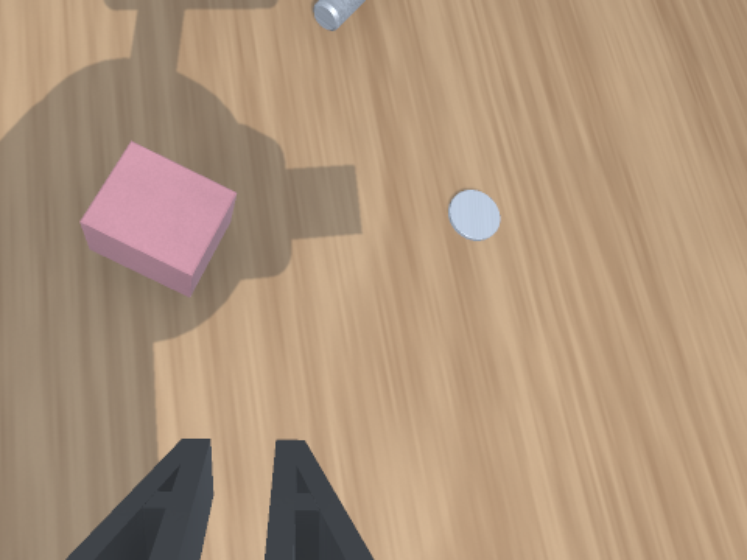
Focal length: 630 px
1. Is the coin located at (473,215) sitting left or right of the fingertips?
right
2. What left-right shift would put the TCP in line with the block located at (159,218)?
3.2 cm to the left
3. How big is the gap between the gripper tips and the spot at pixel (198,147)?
13.7 cm
